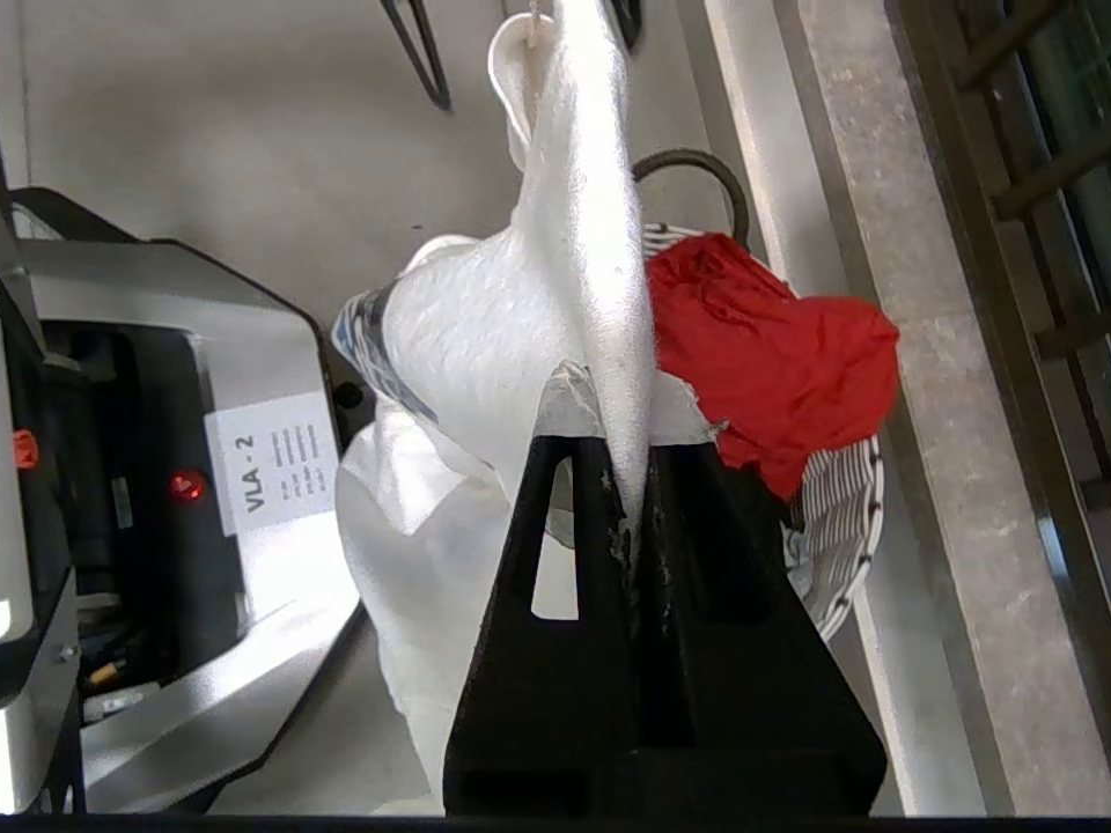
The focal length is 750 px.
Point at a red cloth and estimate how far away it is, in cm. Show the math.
Pixel: (784, 356)
Edge pixels: (690, 240), (847, 444)
Size in the image = √((847 - 690)² + (444 - 240)²) = 257 px
Physical size ≈ 20.5 cm
Depth = focal length × physical size / size in the image = 750 × 20.5 / 257 = 59.8 cm
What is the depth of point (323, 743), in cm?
78.5
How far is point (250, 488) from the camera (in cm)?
61.1
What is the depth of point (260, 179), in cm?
91.0
